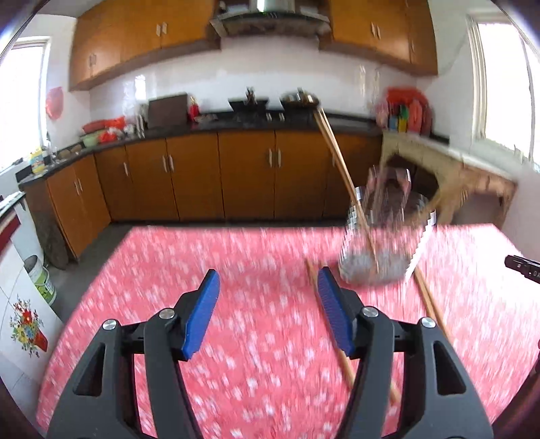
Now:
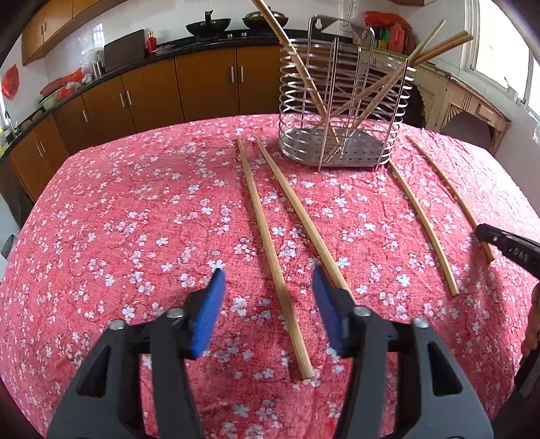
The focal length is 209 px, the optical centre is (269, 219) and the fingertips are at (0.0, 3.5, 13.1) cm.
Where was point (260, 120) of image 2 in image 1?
[319, 240]
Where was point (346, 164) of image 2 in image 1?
[382, 278]
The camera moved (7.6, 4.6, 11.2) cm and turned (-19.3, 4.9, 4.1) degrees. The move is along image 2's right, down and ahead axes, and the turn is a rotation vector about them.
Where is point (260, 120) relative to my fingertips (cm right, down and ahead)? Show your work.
Same point in image 1: (319, 240)
Lens distortion: too large to triangulate
Depth by eye ≈ 29.8 cm
Right of the camera ≈ -1.4 cm
Down from the camera ≈ -15.3 cm
From the fingertips = (right, down, depth) − fingertips = (-1.4, -15.3, 29.8) − (0.0, 3.5, 13.1) = (-1.4, -18.8, 16.7) cm
Between the fingers? no
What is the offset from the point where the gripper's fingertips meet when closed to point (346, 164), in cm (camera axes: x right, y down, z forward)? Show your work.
Same point in image 1: (382, 278)
Lens distortion: too large to triangulate
Depth by eye ≈ 21.4 cm
Right of the camera ≈ 8.5 cm
Down from the camera ≈ -6.0 cm
From the fingertips = (right, down, depth) − fingertips = (8.5, -6.0, 21.4) − (0.0, 3.5, 13.1) = (8.5, -9.5, 8.3) cm
Between the fingers? no
